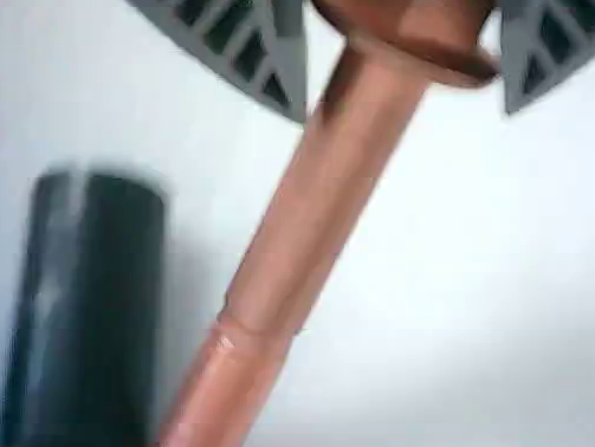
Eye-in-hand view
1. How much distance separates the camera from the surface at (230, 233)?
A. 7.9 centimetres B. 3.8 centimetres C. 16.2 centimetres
C. 16.2 centimetres
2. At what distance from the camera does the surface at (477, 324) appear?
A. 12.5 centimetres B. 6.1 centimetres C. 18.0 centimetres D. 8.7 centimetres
C. 18.0 centimetres
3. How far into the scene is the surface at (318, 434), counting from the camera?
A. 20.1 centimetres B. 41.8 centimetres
A. 20.1 centimetres
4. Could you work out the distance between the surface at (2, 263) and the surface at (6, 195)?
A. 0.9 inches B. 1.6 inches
A. 0.9 inches
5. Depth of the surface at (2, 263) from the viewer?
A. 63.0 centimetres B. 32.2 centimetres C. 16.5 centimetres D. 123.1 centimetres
C. 16.5 centimetres
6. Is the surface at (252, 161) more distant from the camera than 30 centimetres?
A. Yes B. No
B. No
